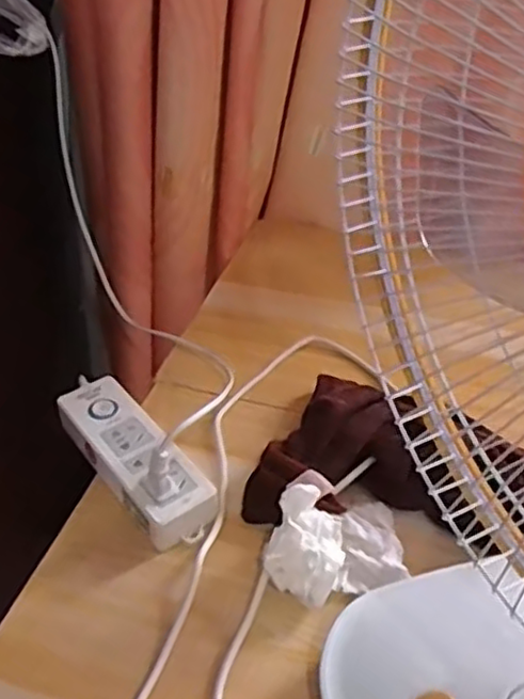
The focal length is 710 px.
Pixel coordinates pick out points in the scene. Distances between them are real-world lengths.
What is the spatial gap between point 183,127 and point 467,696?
21.57 inches

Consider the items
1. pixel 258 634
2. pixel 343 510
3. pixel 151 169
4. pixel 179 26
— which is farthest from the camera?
pixel 151 169

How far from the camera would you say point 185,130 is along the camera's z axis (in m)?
0.709

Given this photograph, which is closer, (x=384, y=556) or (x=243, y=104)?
(x=384, y=556)

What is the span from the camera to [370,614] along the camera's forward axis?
451mm

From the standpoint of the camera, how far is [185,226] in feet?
2.503

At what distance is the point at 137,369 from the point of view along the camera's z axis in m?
0.857

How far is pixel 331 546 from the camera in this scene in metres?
0.510

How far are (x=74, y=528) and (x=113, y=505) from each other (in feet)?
0.123

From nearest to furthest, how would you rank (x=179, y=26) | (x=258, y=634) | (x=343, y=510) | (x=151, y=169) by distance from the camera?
(x=258, y=634) < (x=343, y=510) < (x=179, y=26) < (x=151, y=169)

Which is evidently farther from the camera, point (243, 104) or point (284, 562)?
point (243, 104)

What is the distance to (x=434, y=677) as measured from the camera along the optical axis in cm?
41.3

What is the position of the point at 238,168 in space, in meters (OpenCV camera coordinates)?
(-0.028, -0.210, 0.803)

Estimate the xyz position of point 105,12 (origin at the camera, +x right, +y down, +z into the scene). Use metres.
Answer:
(-0.146, -0.313, 0.636)

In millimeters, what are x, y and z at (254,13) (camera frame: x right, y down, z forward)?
(-8, -344, 702)

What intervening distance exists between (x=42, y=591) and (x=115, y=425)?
0.144m

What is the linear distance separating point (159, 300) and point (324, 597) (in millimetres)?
419

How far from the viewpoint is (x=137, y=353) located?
849 millimetres

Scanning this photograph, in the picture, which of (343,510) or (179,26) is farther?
(179,26)

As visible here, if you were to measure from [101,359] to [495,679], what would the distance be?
83.7cm

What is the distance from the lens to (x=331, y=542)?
513 millimetres

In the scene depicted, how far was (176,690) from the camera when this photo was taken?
0.454 m

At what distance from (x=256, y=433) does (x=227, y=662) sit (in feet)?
0.688
